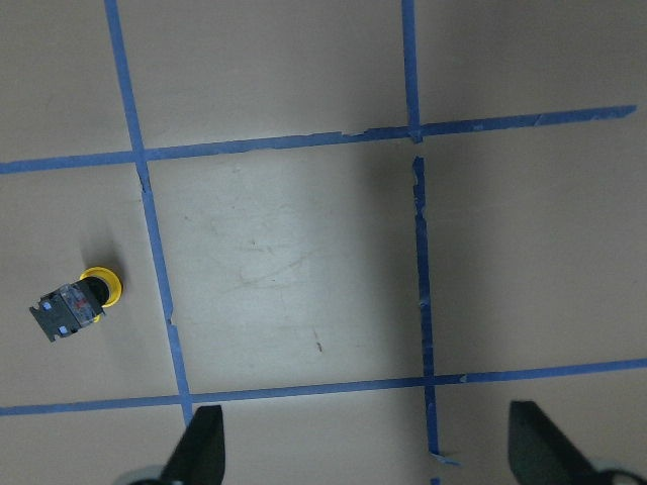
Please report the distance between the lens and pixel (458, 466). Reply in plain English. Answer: Close to 438 millimetres.
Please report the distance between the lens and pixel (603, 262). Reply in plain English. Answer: Close to 385 millimetres.
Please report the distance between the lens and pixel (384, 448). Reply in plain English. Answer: Close to 431 millimetres.
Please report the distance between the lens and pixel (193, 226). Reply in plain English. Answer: Close to 371 millimetres.
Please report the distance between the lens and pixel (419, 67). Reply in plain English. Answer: Close to 341 millimetres.
